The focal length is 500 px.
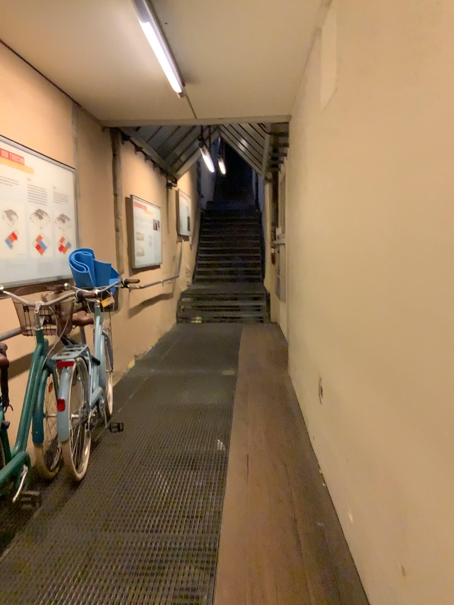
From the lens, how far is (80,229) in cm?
425

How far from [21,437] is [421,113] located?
8.58 feet

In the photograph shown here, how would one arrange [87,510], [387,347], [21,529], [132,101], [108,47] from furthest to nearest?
[132,101], [108,47], [87,510], [21,529], [387,347]

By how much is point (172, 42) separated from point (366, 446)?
2587 millimetres

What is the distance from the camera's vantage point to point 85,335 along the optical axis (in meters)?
3.12

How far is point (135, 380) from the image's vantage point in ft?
15.8

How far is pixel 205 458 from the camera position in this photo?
10.5 feet

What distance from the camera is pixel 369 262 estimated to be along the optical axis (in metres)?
1.85

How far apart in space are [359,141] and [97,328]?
7.40 feet

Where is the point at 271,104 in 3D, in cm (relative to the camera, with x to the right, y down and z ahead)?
(40, -166, 435)

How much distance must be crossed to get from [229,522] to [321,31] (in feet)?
8.87

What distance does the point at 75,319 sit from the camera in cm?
307

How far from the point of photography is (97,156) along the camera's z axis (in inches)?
189

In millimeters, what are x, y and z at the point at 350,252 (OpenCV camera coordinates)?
(540, -187, 2188)

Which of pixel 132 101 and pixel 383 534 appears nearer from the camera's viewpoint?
pixel 383 534

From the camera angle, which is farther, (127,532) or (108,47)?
(108,47)

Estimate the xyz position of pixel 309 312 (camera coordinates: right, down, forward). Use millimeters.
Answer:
(574, 110, 3443)

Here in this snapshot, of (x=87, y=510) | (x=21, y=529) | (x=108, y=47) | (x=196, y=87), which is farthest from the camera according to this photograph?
(x=196, y=87)

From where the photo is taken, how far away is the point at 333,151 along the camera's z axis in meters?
2.56

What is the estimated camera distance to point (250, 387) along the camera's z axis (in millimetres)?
4559

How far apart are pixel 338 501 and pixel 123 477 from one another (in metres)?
1.29

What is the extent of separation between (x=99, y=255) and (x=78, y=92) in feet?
4.72

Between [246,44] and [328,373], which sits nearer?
[328,373]
